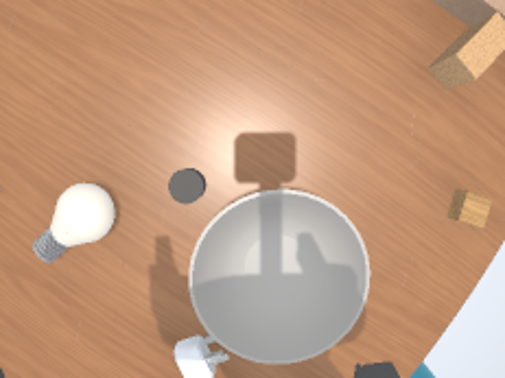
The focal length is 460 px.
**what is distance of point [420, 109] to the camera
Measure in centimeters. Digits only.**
39.6

